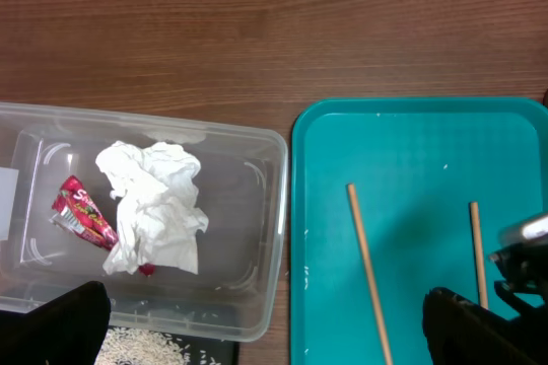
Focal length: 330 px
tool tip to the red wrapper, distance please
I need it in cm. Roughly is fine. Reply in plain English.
approx 33 cm
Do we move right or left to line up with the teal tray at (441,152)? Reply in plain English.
Right!
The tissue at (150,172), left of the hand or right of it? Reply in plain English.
Left, no doubt.
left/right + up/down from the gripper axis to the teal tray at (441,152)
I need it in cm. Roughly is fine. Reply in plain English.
Shift 20 cm to the right and 6 cm down.
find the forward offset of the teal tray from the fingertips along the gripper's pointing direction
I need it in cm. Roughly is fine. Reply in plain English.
29 cm more.
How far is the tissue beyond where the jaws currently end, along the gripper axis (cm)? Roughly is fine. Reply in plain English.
About 25 cm, forward only.
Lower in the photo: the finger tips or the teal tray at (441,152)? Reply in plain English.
The finger tips are lower in the photo.
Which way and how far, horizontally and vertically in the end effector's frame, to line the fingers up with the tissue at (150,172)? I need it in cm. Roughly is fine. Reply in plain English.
To line the gripper up with the tissue at (150,172) in its own frame, it should move 12 cm to the left and 7 cm down.
